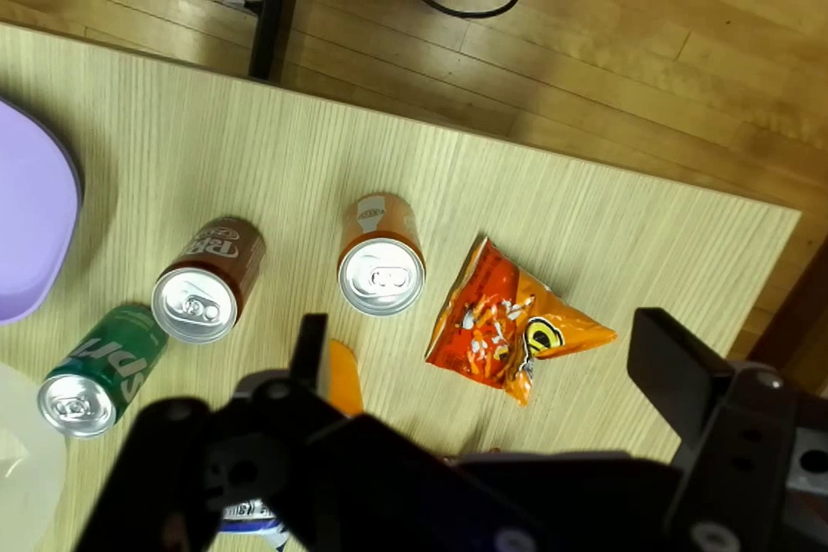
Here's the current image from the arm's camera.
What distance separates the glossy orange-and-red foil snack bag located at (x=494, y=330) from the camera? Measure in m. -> Approximately 0.435 metres.
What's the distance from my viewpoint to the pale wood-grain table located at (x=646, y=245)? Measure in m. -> Approximately 0.447 metres.
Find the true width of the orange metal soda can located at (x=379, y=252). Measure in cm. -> Approximately 5.2 centimetres.
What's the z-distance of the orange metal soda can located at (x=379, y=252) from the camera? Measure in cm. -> Approximately 34.0 centimetres.
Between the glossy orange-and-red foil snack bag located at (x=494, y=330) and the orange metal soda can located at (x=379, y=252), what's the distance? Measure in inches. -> Approximately 5.6 inches.
